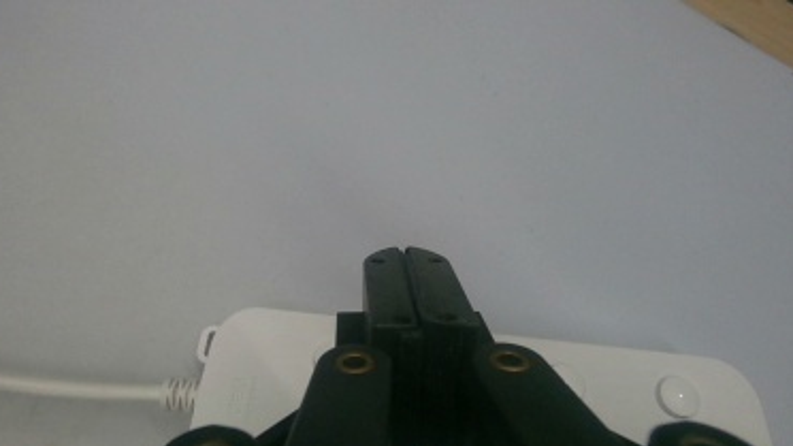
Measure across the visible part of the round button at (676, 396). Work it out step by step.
True size ≈ 1.5 cm
Opposite edges: (657, 396), (698, 396)
Size in the image = 698 - 657 = 41 px
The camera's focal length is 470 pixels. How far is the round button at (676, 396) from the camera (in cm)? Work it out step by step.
Distance from the camera = focal length * true size / size in the image = 470 * 1.5 / 41 = 17.2 cm
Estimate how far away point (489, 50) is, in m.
0.285
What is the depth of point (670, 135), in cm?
26.0
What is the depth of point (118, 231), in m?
0.222
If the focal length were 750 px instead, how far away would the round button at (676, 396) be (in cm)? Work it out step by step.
Distance from the camera = focal length * true size / size in the image = 750 * 1.5 / 41 = 27.4 cm
